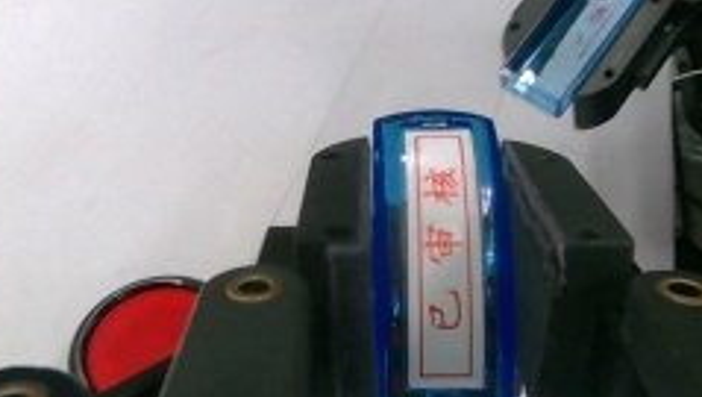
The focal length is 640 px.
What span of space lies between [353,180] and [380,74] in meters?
0.307

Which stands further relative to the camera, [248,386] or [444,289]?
[444,289]

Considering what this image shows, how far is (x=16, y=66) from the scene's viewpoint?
1.264 feet

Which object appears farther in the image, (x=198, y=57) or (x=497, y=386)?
(x=198, y=57)

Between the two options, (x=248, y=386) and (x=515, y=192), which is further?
(x=515, y=192)

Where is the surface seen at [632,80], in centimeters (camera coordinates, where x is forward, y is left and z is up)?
(19.2, -8.6, 3.6)

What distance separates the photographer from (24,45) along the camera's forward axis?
1.305ft

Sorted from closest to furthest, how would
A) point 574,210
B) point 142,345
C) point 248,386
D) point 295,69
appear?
point 248,386
point 574,210
point 142,345
point 295,69

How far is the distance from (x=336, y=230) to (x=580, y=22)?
0.141 m

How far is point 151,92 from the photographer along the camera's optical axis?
1.236ft

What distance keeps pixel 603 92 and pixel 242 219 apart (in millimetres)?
188

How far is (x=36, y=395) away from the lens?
64 millimetres

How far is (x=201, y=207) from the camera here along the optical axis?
0.322 m

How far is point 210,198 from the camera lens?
32.6cm

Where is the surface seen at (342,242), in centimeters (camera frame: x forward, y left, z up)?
(8.7, 0.1, -0.6)

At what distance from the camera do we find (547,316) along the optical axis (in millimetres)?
86

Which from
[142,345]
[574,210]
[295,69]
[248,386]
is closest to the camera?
[248,386]

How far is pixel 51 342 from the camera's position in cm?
26.9

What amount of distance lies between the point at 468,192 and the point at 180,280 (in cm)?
19.9

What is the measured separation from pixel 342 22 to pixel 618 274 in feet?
1.232

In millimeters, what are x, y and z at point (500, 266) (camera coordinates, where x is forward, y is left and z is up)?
(101, -24, -11)

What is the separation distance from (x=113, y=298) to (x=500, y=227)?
0.692 ft

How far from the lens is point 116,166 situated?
1.107 ft
